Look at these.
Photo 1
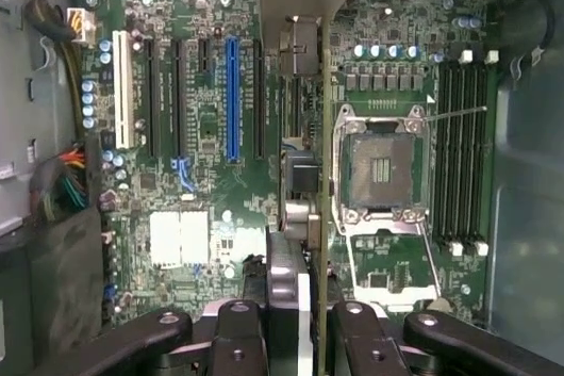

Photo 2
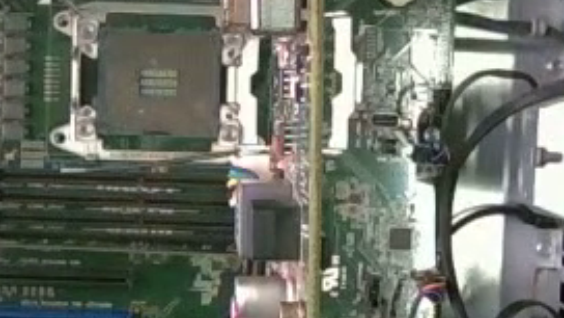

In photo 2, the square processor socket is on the left.
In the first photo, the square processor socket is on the right.
